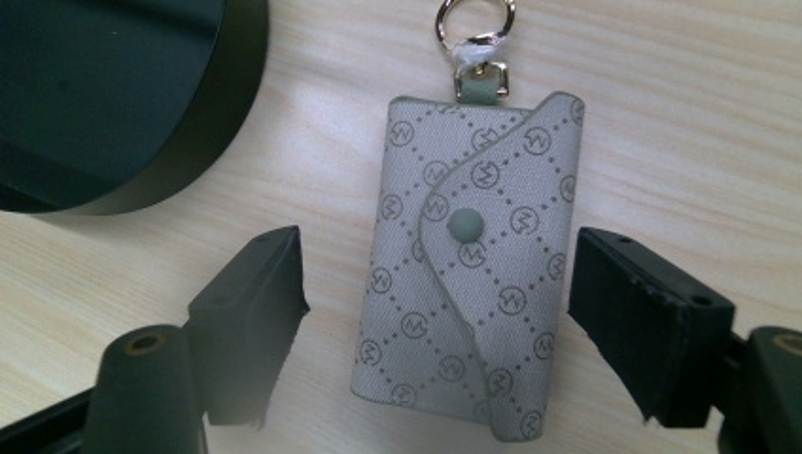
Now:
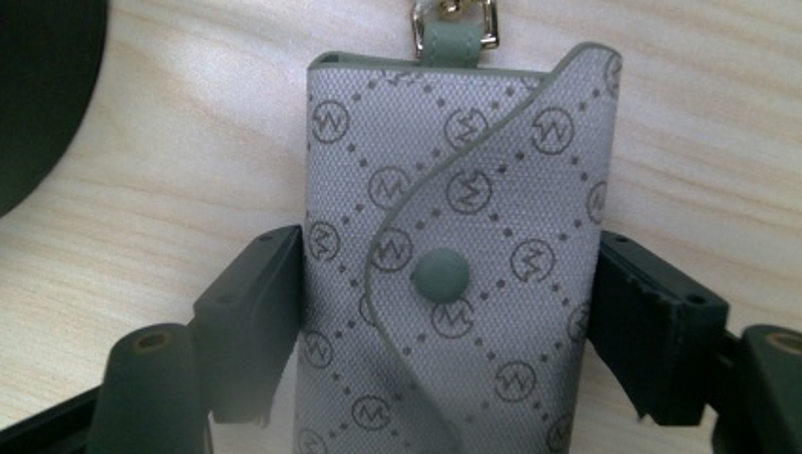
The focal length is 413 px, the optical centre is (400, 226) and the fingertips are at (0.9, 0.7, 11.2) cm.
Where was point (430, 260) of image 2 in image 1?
[459, 215]
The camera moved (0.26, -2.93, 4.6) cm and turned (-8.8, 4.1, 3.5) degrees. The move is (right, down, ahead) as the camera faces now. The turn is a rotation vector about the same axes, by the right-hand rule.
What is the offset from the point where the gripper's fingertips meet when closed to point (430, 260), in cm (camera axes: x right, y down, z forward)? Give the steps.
Same point in image 1: (459, 215)
Lens distortion: small
With the camera's turn undone = (459, 215) rotated by (8.8, -4.1, -3.5) degrees = (427, 148)
Parallax in y = 148 - 260 = -112 px
Pixels from centre = 148 - 226 = -78 px
Depth = (focal length × move down - pixels from centre × move ahead) / parallax = (413 × (-2.93) - (-78) × 4.6) / (-112) = (-1210.09 - (-358.8)) / (-112) = -851.29 / (-112) = 7.6 cm
Right of the camera = (x - centre x) × depth / focal length = (430 - 400) × 7.6 / 413 = 0.6 cm
Down from the camera = (y - centre y) × depth / focal length = (260 - 226) × 7.6 / 413 = 0.6 cm
Offset = (right, down, depth) - fingertips = (0.6, 0.6, 7.6) - (0.9, 0.7, 11.2) = (-0.3, -0.1, -3.6) cm
Would the fingertips close on that exact spot? maybe
